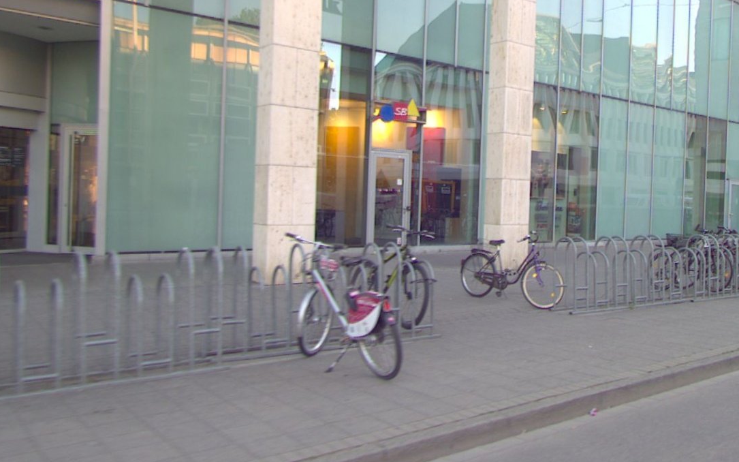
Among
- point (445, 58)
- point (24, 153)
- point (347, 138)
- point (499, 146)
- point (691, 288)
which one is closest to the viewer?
point (691, 288)

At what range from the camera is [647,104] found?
21.5 metres

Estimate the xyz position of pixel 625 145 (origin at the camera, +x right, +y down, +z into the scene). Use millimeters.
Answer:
(8284, -2645, 20961)

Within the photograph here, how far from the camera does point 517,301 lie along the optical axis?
9.68 metres

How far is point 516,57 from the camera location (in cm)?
1353

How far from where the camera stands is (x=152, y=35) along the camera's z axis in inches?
508

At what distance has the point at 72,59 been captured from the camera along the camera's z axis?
1426 centimetres

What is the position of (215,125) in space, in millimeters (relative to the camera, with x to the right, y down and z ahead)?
(-2981, -2014, 13685)

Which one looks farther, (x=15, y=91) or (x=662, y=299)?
(x=15, y=91)

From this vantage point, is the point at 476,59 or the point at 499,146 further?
the point at 476,59

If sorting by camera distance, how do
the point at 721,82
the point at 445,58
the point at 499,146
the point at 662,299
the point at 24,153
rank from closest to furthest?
the point at 662,299 < the point at 499,146 < the point at 24,153 < the point at 445,58 < the point at 721,82

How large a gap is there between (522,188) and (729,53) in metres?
15.7

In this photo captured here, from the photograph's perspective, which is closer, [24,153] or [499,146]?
[499,146]

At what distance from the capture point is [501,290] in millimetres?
9804

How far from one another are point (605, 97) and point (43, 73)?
15170mm

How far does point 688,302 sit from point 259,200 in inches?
266

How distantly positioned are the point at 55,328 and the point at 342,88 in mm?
12514

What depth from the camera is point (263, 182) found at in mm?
10917

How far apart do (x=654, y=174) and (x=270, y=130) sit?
1577 centimetres

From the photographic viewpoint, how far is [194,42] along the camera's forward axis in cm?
1334

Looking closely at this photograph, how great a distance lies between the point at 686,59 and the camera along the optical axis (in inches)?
890

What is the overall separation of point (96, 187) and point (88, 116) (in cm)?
250

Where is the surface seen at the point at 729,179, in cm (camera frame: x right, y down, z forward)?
(1391, -188, 2466)
